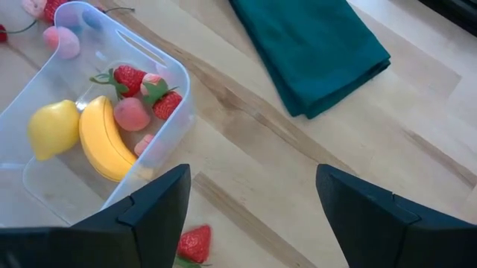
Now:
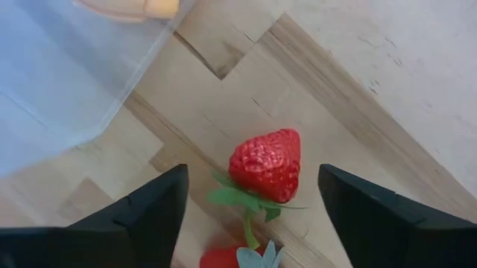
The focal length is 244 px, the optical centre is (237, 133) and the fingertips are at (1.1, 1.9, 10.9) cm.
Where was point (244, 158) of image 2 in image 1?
[181, 242]
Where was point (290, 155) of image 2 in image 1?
[201, 239]
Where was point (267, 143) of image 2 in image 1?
[191, 234]
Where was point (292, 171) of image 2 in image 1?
[202, 247]
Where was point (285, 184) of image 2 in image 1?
[199, 253]
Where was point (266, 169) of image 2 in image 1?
[189, 247]
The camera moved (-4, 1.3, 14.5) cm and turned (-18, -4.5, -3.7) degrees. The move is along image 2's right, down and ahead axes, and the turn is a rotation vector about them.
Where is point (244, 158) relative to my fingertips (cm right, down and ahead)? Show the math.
Match in image 1: (181, 242)
Lens distortion: small
Without the rotation = (181, 242) rotated by (18, 4.5, 3.7) degrees = (201, 155)
Parallax in x = 201 - 244 = -43 px
Pixels from centre = 201 - 237 = -36 px
Depth = (focal length * move right - pixels from centre * move ahead) / parallax = (244 * (-4) - (-36) * 14.5) / (-43) = (-976 - (-522)) / (-43) = -454 / (-43) = 10.6 cm
Right of the camera = (x - centre x) * depth / focal length = (244 - 237) * 10.6 / 244 = 0.3 cm
Down from the camera = (y - centre y) * depth / focal length = (158 - 133) * 10.6 / 244 = 1.1 cm
From the fingertips = (right, down, depth) - fingertips = (0.3, 1.1, 10.6) - (1.1, 1.9, 10.9) = (-0.8, -0.8, -0.3) cm
Between the fingers? yes
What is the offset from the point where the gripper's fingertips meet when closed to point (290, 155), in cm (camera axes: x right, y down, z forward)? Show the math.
Match in image 1: (201, 239)
Lens distortion: small
Without the rotation = (201, 239) rotated by (18, 4.5, 3.7) degrees = (219, 154)
Parallax in x = 219 - 290 = -71 px
Pixels from centre = 219 - 237 = -18 px
Depth = (focal length * move right - pixels from centre * move ahead) / parallax = (244 * (-4) - (-18) * 14.5) / (-71) = (-976 - (-261)) / (-71) = -715 / (-71) = 10.1 cm
Right of the camera = (x - centre x) * depth / focal length = (290 - 237) * 10.1 / 244 = 2.2 cm
Down from the camera = (y - centre y) * depth / focal length = (155 - 133) * 10.1 / 244 = 0.9 cm
From the fingertips = (right, down, depth) - fingertips = (2.2, 0.9, 10.1) - (1.1, 1.9, 10.9) = (1.1, -1.0, -0.8) cm
Between the fingers? maybe
